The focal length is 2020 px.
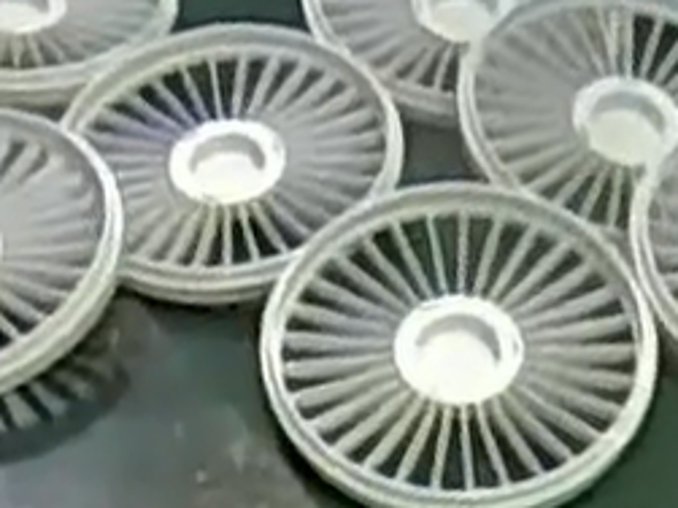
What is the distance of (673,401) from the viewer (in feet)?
1.483

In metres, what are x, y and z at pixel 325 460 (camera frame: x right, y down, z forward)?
(-0.003, 0.045, 0.442)

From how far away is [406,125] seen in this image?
1.697 ft

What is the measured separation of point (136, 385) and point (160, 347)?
1.1 centimetres

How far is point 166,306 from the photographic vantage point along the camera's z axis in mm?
479

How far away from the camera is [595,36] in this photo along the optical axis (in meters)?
0.529

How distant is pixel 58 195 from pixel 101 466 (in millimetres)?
70

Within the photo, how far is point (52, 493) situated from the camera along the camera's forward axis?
1.459 ft

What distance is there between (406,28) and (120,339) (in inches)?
4.92

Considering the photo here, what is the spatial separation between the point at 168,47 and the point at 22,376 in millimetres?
113

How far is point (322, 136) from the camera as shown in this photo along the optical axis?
510 mm

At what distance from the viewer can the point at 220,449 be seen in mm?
451

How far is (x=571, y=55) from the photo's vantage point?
523 millimetres

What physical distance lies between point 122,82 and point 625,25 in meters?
0.132

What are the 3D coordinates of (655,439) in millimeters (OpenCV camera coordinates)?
(70, 41, 445)

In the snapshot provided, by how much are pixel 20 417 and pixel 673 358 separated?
0.489ft

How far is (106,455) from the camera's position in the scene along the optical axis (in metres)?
0.451

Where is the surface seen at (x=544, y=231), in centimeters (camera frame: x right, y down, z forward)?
(4.8, -0.5, 47.6)
